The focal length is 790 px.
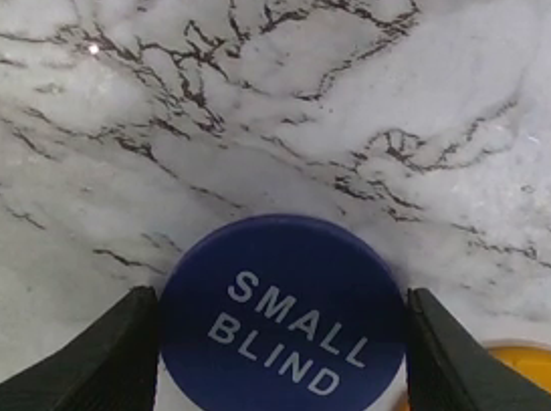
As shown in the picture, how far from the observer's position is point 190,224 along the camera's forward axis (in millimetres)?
147

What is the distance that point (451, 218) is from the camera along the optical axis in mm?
146

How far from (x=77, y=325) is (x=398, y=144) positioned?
2.79 inches

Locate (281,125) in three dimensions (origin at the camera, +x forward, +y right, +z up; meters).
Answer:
(0.139, 0.001, 0.014)

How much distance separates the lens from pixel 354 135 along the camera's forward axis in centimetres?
14.0

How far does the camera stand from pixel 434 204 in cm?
14.5

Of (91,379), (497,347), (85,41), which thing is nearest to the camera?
(91,379)

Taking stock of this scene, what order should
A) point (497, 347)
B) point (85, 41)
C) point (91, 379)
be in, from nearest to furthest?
point (91, 379) < point (85, 41) < point (497, 347)

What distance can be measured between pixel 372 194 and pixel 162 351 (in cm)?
4.9

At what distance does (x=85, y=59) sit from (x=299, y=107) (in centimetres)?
3.7

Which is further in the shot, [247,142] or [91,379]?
[247,142]

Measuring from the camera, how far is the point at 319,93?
0.448ft

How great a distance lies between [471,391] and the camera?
94 millimetres

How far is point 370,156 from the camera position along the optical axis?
141 mm

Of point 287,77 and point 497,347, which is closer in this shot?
point 287,77

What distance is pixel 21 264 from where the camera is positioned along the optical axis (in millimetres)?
150

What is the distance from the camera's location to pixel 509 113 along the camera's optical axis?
0.452 feet

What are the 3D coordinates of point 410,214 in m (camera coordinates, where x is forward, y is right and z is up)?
(0.146, 0.025, -0.002)

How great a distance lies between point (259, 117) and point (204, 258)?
2.7cm

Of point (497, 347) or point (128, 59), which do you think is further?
point (497, 347)

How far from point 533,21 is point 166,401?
0.334ft

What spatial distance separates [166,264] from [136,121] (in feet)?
0.093

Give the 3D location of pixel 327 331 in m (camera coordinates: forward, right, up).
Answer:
(0.147, 0.010, -0.023)
